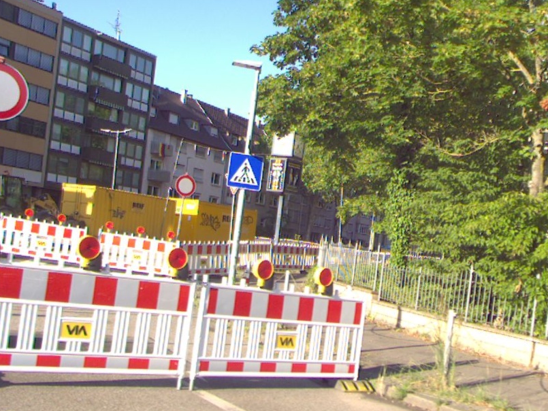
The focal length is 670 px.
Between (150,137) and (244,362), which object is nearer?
(244,362)

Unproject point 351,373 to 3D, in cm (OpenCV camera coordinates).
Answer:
(92, 190, 772)

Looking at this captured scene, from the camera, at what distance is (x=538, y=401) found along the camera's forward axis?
24.5 feet

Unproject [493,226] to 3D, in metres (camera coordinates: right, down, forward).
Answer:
(3.35, 0.32, 9.98)

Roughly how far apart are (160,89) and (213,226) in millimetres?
42497

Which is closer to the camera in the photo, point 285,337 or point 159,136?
point 285,337

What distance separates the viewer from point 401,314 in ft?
40.0

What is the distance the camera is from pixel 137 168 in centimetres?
7115

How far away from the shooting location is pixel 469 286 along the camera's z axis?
11.7 metres

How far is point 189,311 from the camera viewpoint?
6935 mm

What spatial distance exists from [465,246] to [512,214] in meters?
2.24

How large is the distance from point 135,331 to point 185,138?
67.3 metres

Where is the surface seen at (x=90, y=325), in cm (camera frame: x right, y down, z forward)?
(-263, 168, 991)

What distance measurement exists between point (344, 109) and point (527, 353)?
27.4ft

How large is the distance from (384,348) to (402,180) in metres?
6.42

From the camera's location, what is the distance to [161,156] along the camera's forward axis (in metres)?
73.6

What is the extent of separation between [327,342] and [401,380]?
252 cm

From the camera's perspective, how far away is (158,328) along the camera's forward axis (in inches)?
413

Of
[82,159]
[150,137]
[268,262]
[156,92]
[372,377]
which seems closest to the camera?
[372,377]

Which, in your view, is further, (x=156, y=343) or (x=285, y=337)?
(x=285, y=337)

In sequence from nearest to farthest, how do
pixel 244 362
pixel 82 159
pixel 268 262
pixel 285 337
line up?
1. pixel 244 362
2. pixel 285 337
3. pixel 268 262
4. pixel 82 159

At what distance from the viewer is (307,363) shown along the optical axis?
9054 mm

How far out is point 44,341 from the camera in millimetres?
8134
